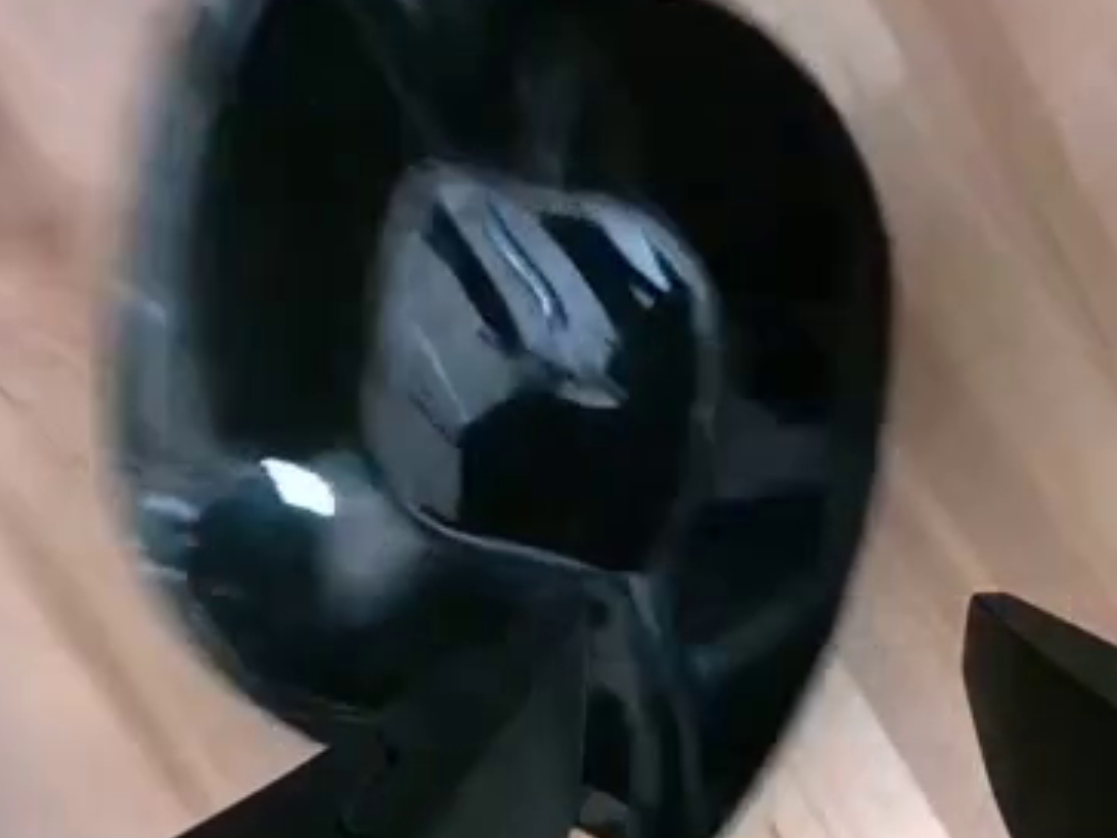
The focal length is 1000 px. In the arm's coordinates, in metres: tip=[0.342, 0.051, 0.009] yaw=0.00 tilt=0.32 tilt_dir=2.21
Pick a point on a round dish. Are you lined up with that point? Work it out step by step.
Round dish: pixel (510, 403)
Where the gripper would land: (799, 611)
Gap right in the picture ≈ -0.036 m
Gap up in the picture ≈ 0.024 m
Picture right, in the arm's axes = (cos(yaw), sin(yaw)) = (cos(0.00), sin(0.00)) = (1.000, 0.000)
Picture up, in the arm's axes = (-sin(yaw), cos(yaw)) = (0.000, 1.000)
Move = gap right · picture right + gap up · picture up = -0.036 · (1.000, 0.000) + 0.024 · (0.000, 1.000) = (-0.036, 0.024) m
Goal = tip + move = (0.342, 0.051) + (-0.036, 0.024) = (0.306, 0.075) m
Length of the move = √((-0.036)² + 0.024²) = 0.043 m
Lined up (within 0.02 m)? 0.043 ≥ 0.02, so no
